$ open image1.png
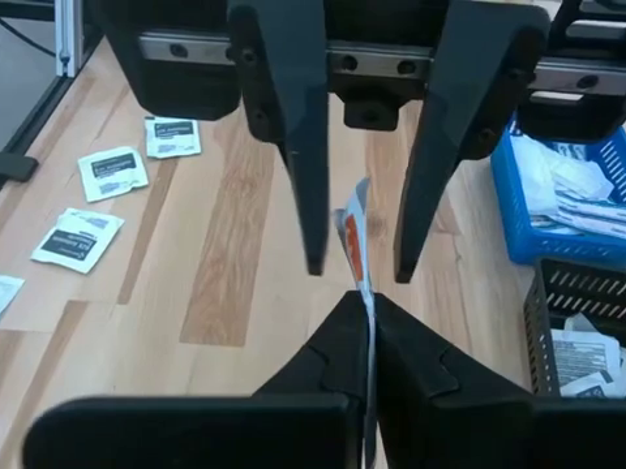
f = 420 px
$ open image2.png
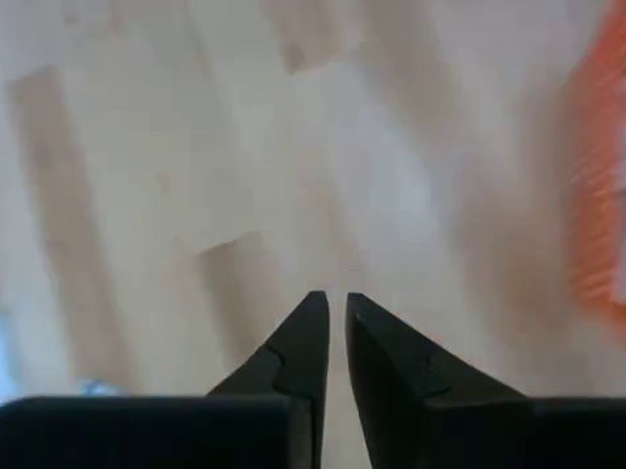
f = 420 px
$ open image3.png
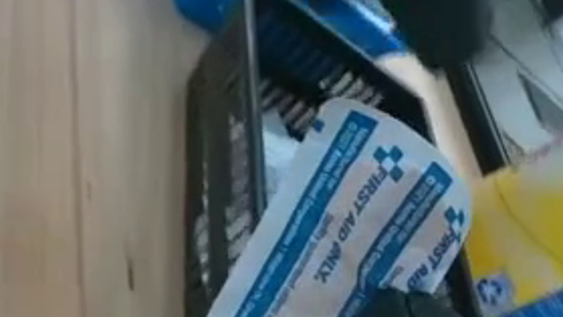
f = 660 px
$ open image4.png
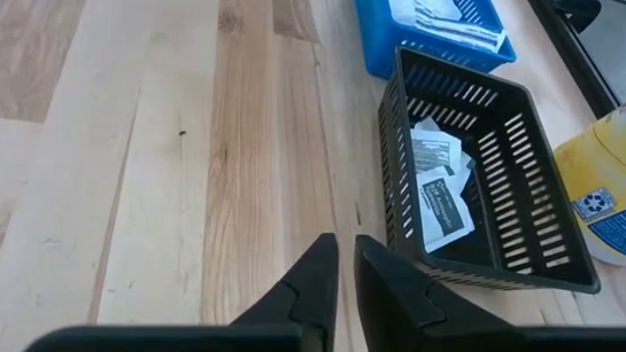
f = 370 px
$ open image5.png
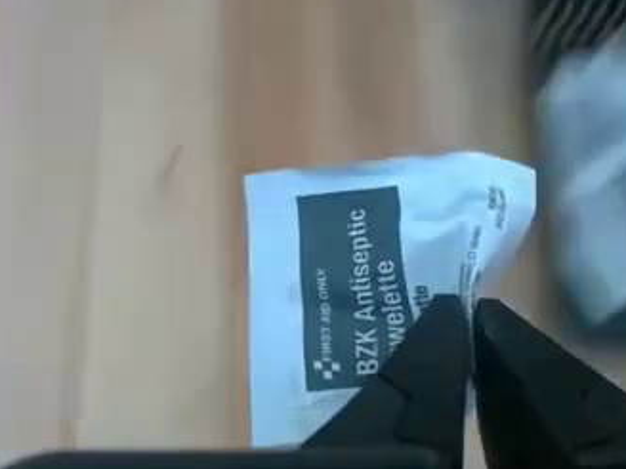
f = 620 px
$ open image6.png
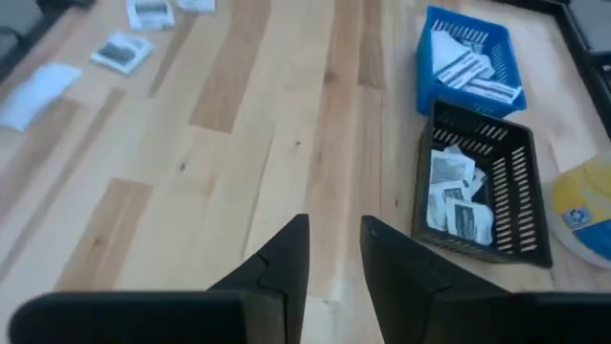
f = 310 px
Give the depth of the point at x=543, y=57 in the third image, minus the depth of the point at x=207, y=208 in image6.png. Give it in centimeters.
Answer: 461.2
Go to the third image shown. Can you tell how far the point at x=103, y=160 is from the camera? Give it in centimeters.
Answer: 21.9
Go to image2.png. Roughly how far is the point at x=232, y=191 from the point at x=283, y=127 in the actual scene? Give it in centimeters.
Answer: 4.7
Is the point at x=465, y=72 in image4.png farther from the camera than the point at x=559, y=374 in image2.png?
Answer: Yep
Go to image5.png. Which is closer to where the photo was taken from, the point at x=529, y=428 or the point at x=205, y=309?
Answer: point at x=529, y=428
